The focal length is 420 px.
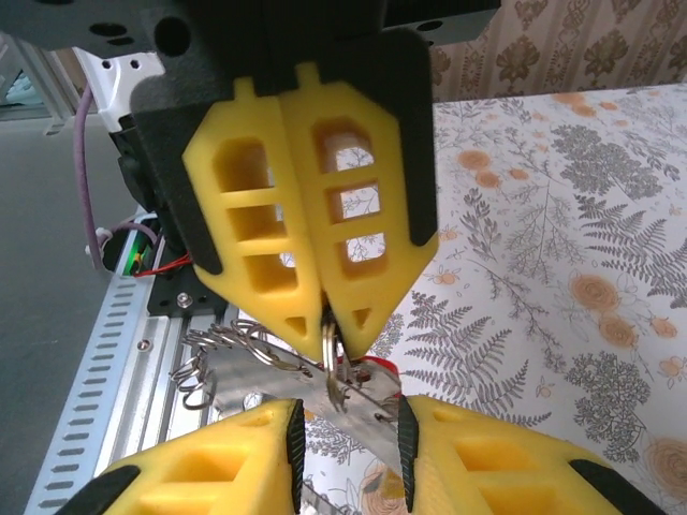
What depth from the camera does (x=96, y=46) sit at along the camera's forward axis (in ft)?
0.302

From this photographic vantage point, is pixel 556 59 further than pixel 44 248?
Yes

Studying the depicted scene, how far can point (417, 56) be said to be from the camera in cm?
6.8

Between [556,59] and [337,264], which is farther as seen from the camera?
[556,59]

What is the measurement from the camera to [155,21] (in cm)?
6.8

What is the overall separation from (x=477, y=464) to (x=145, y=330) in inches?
14.12

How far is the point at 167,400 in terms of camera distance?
327mm

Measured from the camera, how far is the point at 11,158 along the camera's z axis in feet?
1.849

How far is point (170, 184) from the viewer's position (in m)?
0.080

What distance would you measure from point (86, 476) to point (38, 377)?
106 mm

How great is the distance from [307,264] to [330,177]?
19 millimetres

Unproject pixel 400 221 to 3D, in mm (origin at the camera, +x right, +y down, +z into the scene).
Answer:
(11, -7, 84)

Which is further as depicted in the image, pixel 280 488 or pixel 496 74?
pixel 496 74

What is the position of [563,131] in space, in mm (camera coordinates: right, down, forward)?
(285, -166, 548)

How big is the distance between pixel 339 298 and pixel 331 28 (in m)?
0.052

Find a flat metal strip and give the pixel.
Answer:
[268, 386]

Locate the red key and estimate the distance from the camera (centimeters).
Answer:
[371, 368], 10.5 centimeters

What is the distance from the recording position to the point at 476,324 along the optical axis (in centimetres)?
35.9

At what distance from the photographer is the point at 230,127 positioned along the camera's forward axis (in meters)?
0.073
